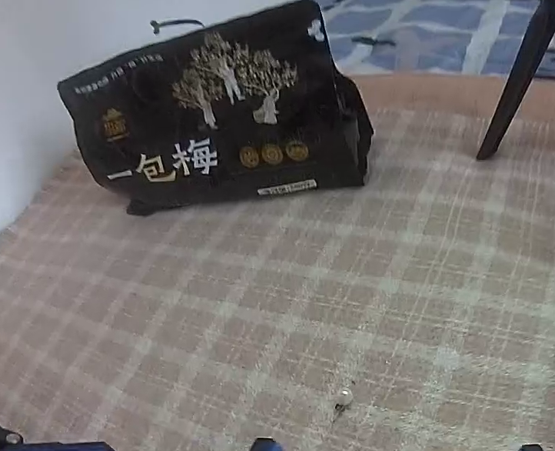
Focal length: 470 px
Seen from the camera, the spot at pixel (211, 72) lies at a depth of 32 cm.
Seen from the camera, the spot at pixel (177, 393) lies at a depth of 26 cm.
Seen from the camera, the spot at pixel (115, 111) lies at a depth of 37 cm.
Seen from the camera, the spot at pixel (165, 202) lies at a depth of 41 cm.
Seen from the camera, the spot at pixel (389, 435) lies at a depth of 20 cm.
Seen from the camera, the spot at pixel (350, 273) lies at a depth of 29 cm.
